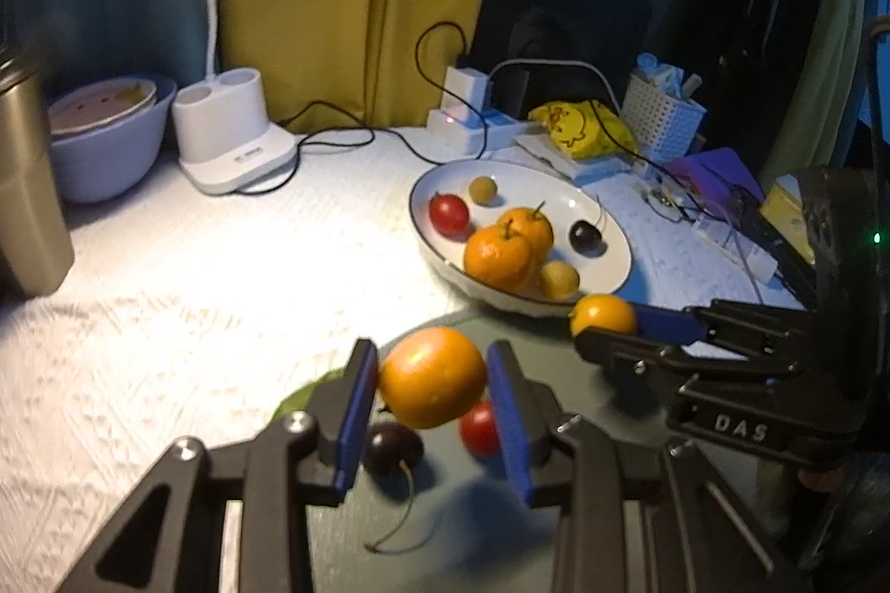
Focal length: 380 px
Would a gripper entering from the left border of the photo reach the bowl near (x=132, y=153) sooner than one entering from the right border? Yes
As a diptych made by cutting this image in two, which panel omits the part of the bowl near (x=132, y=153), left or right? Right
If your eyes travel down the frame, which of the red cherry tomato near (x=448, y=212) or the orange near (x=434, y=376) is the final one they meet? The orange
